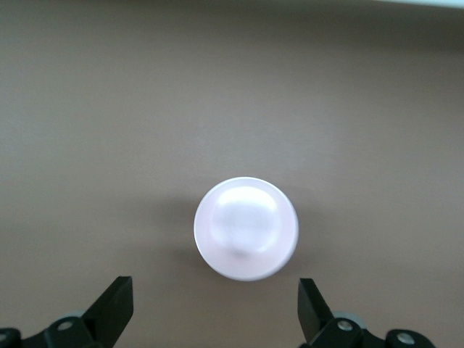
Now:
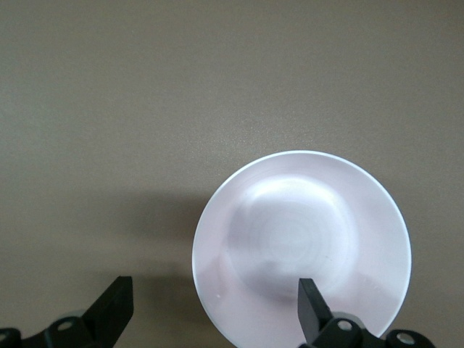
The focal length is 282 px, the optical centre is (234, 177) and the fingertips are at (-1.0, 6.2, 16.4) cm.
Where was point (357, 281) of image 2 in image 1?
[278, 243]
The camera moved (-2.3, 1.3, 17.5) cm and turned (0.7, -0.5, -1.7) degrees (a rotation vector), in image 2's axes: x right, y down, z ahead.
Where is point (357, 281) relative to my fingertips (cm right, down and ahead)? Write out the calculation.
Same point in image 1: (278, 243)
Lens distortion: small
Without the rotation = (278, 243) rotated by (-0.7, 0.5, 1.7) degrees = (279, 248)
Parallax in x = 279 - 357 = -78 px
Pixels from centre = 279 - 234 = 45 px
Depth = (focal length * move right - pixels from centre * move ahead) / parallax = (282 * (-2.3) - 45 * 17.5) / (-78) = (-648.6 - 787.5) / (-78) = -1436.1 / (-78) = 18.4 cm
Right of the camera = (x - centre x) * depth / focal length = (357 - 234) * 18.4 / 282 = 8.0 cm
Down from the camera = (y - centre y) * depth / focal length = (281 - 177) * 18.4 / 282 = 6.8 cm
Offset = (right, down, depth) - fingertips = (8.0, 6.8, 18.4) - (-1.0, 6.2, 16.4) = (9.0, 0.6, 2.0) cm
Between the fingers? no
